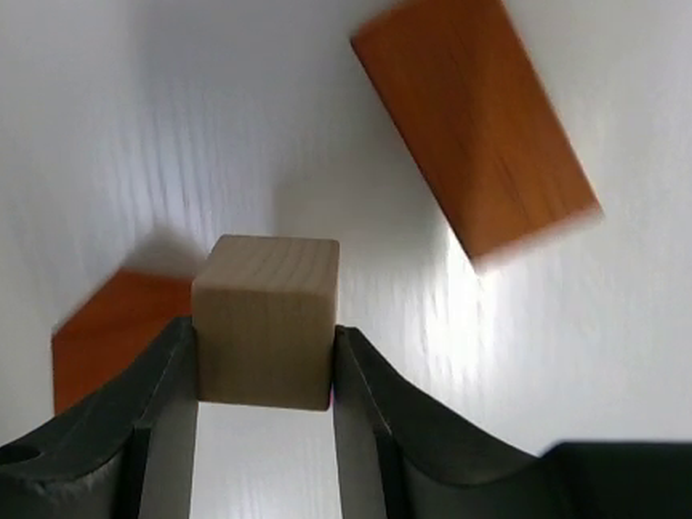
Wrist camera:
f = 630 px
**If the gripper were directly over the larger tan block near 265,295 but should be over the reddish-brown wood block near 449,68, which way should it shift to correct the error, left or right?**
right

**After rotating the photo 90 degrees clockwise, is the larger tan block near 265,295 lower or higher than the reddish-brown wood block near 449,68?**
higher

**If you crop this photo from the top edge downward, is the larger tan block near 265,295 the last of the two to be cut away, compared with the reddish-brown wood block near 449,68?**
yes

